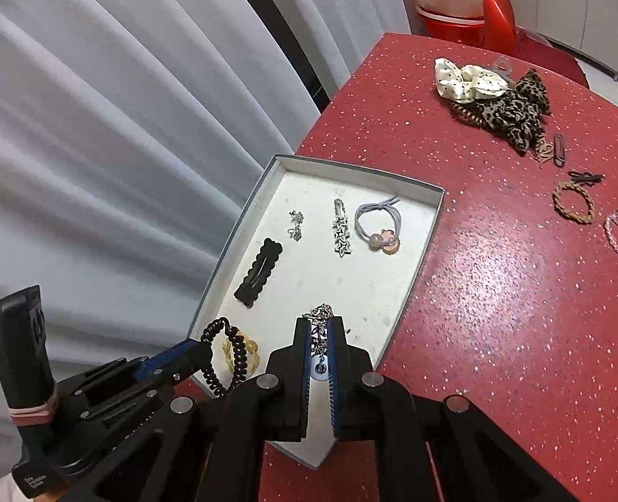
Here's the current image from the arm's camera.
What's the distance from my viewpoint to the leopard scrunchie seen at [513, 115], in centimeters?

22.5

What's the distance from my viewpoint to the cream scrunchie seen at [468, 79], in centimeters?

26.2

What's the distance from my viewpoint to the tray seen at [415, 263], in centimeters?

25.5

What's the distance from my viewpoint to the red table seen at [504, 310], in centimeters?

20.7

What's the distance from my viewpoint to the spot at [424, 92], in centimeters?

31.9

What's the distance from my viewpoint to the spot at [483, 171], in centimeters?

25.4

